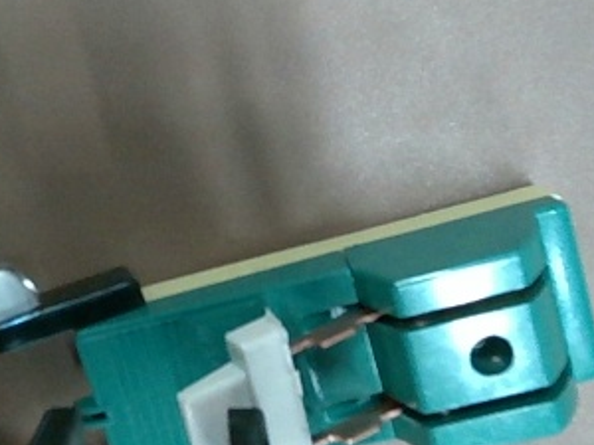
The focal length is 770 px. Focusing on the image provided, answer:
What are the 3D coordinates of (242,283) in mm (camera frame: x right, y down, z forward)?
(-13, 15, 186)

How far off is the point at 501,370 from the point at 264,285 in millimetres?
54

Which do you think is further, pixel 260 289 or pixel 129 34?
pixel 129 34

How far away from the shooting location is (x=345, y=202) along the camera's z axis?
0.207 metres

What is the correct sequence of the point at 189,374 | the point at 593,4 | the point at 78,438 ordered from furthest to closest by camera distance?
the point at 593,4
the point at 189,374
the point at 78,438

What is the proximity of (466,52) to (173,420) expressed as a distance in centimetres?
11.8

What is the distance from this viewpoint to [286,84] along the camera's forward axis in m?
0.202

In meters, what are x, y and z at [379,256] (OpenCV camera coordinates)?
(0.018, 0.008, 0.180)

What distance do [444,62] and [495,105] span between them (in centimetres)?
1.7

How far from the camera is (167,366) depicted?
0.180 metres

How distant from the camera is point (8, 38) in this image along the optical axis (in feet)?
0.649

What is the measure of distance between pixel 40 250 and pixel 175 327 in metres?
0.053

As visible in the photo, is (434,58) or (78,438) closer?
(78,438)

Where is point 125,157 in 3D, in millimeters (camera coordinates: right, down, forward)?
(-46, -18, 203)

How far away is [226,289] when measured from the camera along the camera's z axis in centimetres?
18.4

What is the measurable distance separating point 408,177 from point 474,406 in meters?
0.063

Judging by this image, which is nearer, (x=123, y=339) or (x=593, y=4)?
(x=123, y=339)

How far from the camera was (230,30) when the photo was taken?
0.200m

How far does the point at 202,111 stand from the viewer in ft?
0.664

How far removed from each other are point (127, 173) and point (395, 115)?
7.3cm

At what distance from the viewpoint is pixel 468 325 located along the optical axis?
0.162 meters

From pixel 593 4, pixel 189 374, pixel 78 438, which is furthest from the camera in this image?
pixel 593 4

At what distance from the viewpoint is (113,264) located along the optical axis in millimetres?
207
